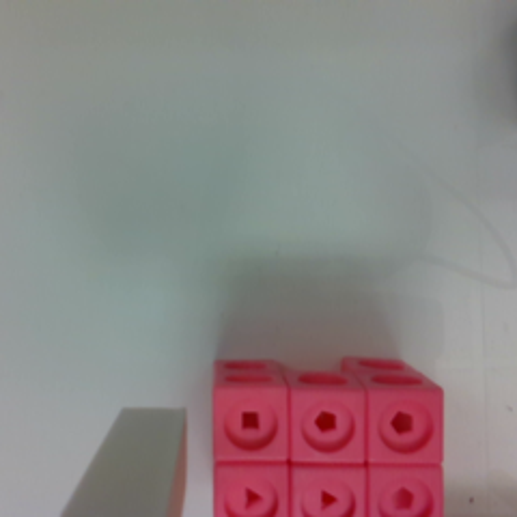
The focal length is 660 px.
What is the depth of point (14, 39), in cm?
20.7
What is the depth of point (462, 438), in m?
0.209
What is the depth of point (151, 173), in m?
0.207
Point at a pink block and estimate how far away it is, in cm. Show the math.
Pixel: (326, 401)
Edge pixels: (325, 373), (325, 462)
Size in pixels = 462 - 373 = 89 px
Real size ≈ 2.4 cm
Depth = focal length * real size / size in pixels = 660 * 2.4 / 89 = 17.8 cm
